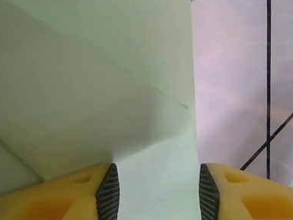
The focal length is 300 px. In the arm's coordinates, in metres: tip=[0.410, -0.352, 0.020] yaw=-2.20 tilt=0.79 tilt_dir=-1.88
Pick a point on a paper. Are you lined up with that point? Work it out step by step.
Paper: at (85, 72)
Spot straight below the gripper: (136, 162)
Error right in the image ≈ -0.018 m
Error up in the image ≈ 0.035 m
Image right, in the arm's axes = (cos(yaw), sin(yaw)) = (cos(-2.20), sin(-2.20)) = (-0.589, -0.808)
Image up, in the arm's axes = (-sin(yaw), cos(yaw)) = (0.808, -0.589)
Move = error right × image right + error up × image up = -0.018 × (-0.589, -0.808) + 0.035 × (0.808, -0.589) = (0.039, -0.006) m
Target = tip + move = (0.410, -0.352) + (0.039, -0.006) = (0.449, -0.358) m
Length of the move = √(0.039² + (-0.006)²) = 0.039 m
Lined up (within 0.02 m)? 0.039 ≥ 0.02, so no
